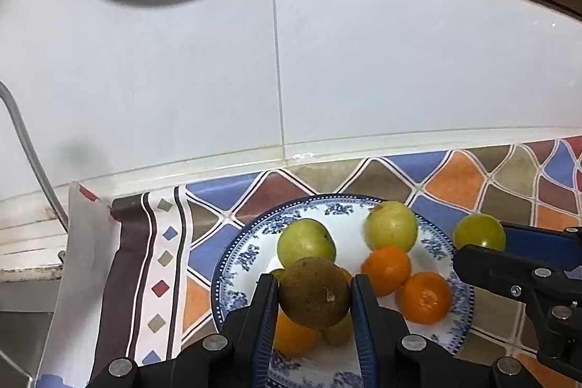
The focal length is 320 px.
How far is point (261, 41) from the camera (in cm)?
26.8
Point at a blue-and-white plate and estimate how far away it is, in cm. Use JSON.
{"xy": [324, 377], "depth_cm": 19.2}
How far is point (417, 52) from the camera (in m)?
0.303
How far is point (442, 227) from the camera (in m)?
0.319
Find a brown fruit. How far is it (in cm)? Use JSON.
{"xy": [315, 298], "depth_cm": 10.8}
